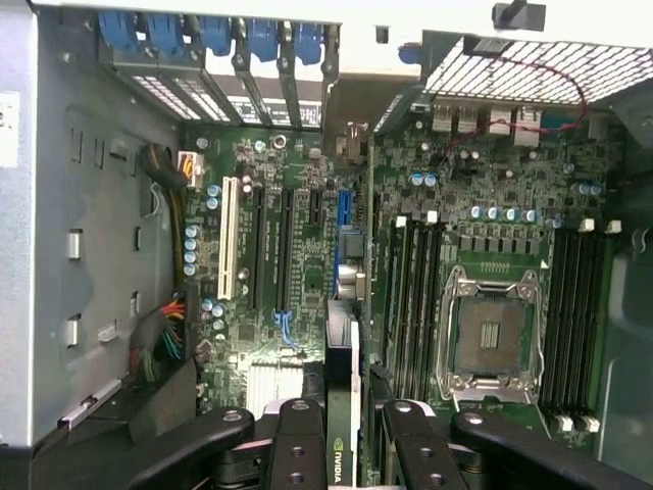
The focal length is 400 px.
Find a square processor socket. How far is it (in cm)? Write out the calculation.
Location: (488, 332)
Edge pixels: (488, 395), (492, 280)
Size in the image = √((492 − 488)² + (395 − 280)²) = 115 px
Actual size ≈ 8.6 cm
Distance from the camera = focal length × actual size ÷ size in the image = 400 × 8.6 ÷ 115 = 29.9 cm
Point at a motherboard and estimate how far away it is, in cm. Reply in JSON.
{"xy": [306, 256], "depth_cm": 29.6}
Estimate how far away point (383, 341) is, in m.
0.300
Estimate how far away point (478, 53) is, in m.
0.165
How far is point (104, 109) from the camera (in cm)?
19.1
